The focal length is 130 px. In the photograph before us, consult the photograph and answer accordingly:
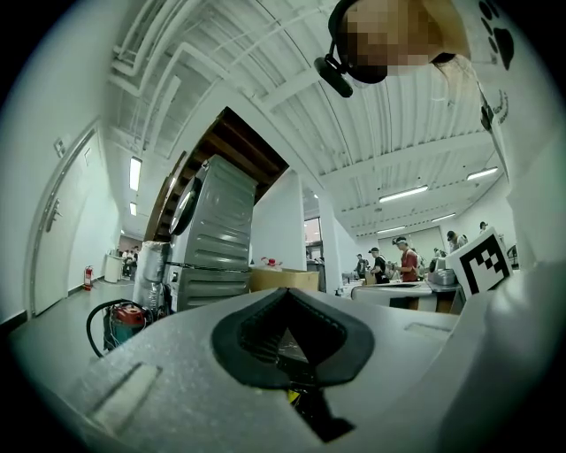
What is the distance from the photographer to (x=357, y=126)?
1434 mm

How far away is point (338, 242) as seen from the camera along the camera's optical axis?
7.791ft

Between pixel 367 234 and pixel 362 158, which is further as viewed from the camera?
pixel 367 234

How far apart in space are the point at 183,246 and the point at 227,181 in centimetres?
55.7

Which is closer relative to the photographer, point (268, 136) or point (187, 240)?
point (187, 240)

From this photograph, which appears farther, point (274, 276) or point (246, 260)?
point (274, 276)

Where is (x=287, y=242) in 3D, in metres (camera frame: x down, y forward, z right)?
(0.249, 1.757, 0.050)

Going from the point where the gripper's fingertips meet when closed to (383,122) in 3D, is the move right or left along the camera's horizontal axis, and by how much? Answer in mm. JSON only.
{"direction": "right", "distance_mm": 1340}

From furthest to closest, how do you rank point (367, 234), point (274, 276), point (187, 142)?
1. point (367, 234)
2. point (187, 142)
3. point (274, 276)

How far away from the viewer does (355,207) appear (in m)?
3.635

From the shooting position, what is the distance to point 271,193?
223.5 cm

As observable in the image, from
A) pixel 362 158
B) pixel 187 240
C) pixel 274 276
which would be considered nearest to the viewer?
pixel 187 240

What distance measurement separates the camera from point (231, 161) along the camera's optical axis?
1.631 metres

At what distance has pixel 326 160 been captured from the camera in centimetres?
207.8

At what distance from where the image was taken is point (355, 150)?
1.827 metres

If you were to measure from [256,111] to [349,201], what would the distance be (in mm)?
3042

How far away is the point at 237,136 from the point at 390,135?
7.125 ft

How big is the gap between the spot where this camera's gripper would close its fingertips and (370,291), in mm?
105

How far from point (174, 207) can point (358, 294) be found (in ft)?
7.319

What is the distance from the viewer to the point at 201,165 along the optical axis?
4.736ft

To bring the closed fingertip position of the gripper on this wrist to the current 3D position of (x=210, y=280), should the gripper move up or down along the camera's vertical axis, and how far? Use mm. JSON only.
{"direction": "down", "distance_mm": 287}

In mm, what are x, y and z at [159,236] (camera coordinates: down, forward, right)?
(192, 1603, -1902)

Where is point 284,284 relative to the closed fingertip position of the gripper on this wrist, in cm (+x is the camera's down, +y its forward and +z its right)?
(42.9, 90.3, -0.6)

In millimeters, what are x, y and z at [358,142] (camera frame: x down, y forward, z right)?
(-1226, 1678, 1121)

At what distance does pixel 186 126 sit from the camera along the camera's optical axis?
1.144 metres

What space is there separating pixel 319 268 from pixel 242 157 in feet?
7.056

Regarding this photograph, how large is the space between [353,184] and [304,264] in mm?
2132
